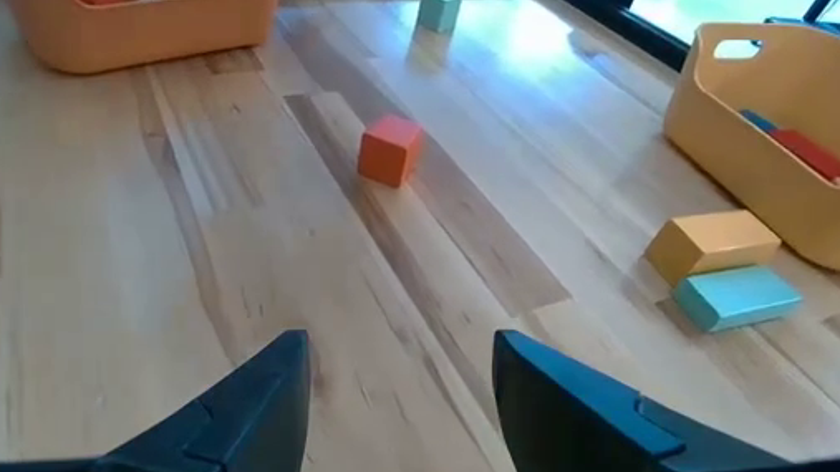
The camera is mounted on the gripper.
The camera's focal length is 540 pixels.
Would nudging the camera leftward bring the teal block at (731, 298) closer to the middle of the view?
no
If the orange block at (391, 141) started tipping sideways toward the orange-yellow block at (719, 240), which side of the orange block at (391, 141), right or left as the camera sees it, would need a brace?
right
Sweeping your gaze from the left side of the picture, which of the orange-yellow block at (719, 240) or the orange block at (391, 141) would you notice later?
the orange-yellow block
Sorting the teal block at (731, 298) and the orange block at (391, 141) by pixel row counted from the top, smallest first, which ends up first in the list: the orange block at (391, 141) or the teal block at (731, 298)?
the orange block
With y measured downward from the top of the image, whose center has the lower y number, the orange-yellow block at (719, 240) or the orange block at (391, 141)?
the orange block
